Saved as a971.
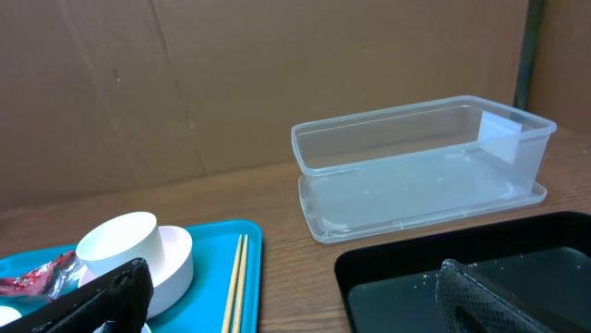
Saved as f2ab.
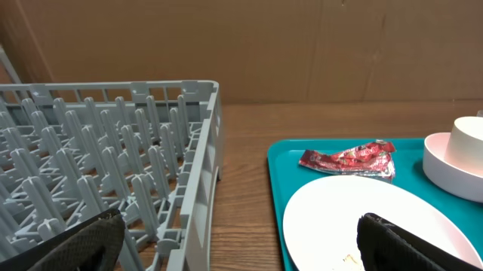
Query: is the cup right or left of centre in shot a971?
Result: Left.
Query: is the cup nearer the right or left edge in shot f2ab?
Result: Right.
